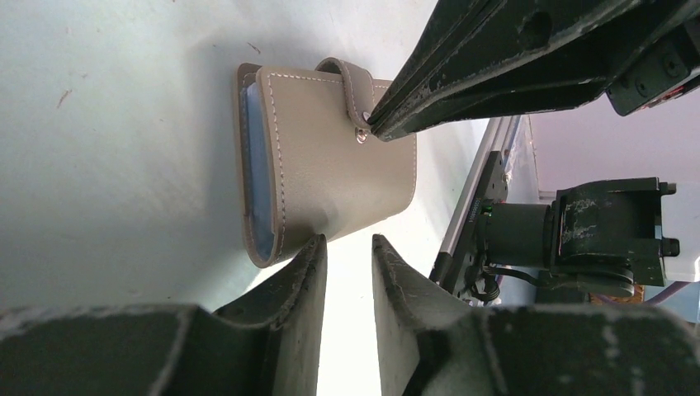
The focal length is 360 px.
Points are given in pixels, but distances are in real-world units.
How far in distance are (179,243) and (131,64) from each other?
58 mm

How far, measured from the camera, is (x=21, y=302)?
0.286ft

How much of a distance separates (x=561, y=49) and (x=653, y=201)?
0.23 m

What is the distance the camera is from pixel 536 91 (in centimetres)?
12.7

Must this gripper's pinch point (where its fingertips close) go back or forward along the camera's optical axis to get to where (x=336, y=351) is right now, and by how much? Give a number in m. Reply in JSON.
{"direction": "forward", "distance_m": 0.041}

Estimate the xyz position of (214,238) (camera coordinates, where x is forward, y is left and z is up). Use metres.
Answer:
(0.129, 0.050, -0.014)

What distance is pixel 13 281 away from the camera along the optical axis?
0.282ft

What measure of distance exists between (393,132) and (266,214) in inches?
2.33

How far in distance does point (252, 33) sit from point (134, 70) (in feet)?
0.17

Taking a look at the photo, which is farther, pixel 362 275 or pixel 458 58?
pixel 362 275

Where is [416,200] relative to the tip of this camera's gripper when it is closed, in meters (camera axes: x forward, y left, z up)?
(0.116, -0.050, 0.017)

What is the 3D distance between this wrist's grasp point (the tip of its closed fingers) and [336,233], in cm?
1.0

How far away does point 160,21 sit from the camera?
0.11m

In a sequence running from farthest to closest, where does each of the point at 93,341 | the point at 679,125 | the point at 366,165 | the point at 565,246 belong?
1. the point at 679,125
2. the point at 565,246
3. the point at 366,165
4. the point at 93,341

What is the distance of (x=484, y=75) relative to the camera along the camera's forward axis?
0.10 metres

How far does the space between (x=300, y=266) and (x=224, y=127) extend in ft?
0.20

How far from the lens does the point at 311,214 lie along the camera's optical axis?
0.451ft

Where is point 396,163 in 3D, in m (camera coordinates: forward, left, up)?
(0.187, -0.024, 0.019)

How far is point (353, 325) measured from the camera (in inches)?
7.98

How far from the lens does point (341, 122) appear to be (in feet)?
0.49

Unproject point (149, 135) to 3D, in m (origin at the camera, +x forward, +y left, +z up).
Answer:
(0.111, 0.063, 0.020)

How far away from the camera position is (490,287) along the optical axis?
0.37 m

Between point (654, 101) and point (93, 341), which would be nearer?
point (93, 341)

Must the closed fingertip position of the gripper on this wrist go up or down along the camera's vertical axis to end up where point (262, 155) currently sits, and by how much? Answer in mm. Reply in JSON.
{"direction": "up", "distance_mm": 33}

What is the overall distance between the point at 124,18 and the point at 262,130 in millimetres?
51

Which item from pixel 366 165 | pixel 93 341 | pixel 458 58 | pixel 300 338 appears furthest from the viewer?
pixel 366 165
